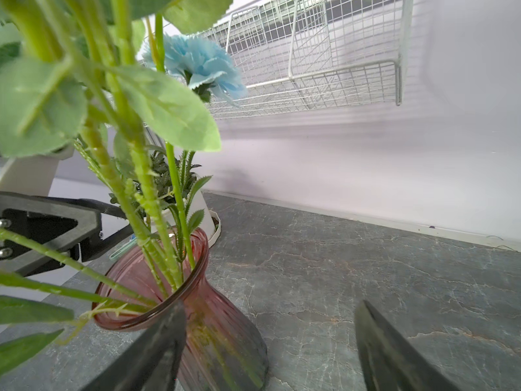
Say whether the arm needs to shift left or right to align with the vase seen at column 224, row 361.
left

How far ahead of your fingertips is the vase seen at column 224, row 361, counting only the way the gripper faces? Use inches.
2.7

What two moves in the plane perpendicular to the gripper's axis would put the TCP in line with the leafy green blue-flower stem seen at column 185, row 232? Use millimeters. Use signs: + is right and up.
[-72, -26]

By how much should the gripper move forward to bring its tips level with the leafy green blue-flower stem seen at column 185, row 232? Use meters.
0.091

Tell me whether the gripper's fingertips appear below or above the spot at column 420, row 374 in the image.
above

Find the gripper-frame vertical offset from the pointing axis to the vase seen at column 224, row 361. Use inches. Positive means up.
-6.5

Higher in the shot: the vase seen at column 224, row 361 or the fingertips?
the fingertips

